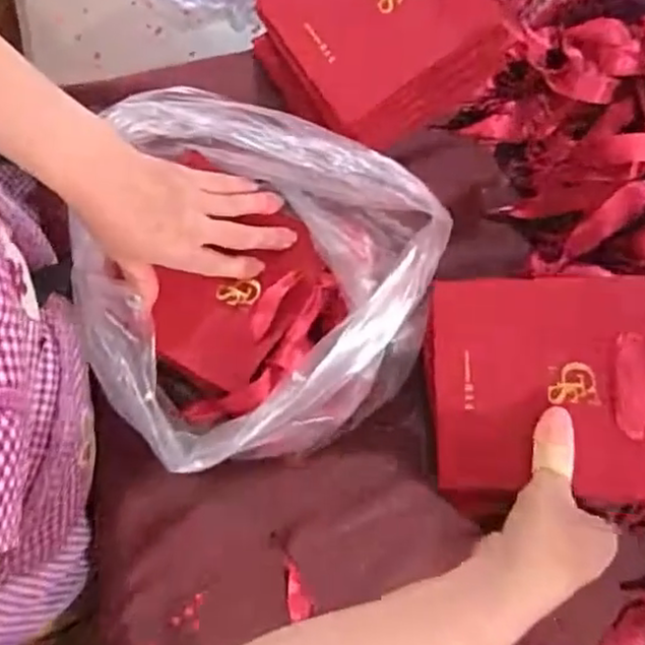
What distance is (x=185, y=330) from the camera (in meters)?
0.515

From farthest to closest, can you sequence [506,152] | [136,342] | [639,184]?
[506,152]
[639,184]
[136,342]

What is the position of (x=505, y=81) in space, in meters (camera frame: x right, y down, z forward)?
(0.156, -0.209, 0.581)

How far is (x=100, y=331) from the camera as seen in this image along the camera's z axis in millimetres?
463

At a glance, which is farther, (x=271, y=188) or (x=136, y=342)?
(x=271, y=188)

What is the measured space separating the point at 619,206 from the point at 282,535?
34.8 centimetres

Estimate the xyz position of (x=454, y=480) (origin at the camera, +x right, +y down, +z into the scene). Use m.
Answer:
(0.087, 0.103, 0.495)

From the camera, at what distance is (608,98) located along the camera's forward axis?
0.521 m

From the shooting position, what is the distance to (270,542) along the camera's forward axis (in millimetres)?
537

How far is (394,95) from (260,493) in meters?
0.325

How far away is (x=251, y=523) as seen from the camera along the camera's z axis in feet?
1.774

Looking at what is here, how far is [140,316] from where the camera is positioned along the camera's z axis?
0.460m

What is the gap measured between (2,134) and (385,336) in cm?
25.9

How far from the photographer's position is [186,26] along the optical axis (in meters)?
0.607

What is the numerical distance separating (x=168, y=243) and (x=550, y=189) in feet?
1.019

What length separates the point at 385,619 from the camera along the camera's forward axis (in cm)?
39.9

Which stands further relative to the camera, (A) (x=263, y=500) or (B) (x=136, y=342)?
(A) (x=263, y=500)

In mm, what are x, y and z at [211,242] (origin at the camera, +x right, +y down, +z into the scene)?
(-82, -61, 496)

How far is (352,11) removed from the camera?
518mm

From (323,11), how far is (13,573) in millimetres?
448

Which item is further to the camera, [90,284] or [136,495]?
[136,495]

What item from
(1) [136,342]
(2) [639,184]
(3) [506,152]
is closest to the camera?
(1) [136,342]

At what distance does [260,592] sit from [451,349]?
0.221 meters
